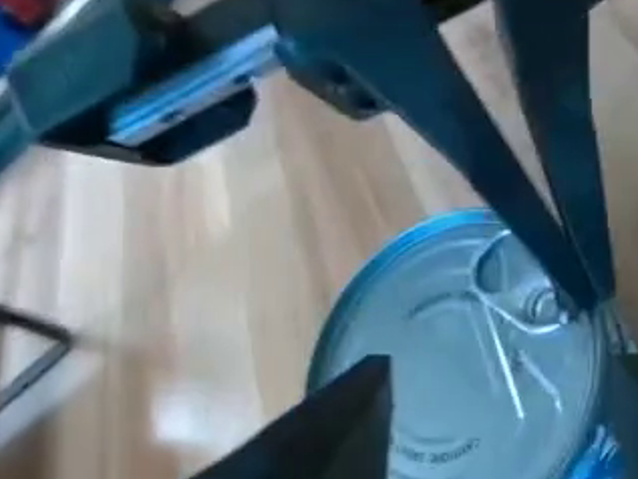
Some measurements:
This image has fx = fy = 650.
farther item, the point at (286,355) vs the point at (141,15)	The point at (286,355).
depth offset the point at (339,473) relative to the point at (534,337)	-3 inches.
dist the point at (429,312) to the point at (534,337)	1 inch.
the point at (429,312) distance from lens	6 inches.
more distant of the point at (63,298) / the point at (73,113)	The point at (63,298).
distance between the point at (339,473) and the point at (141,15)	4 inches.
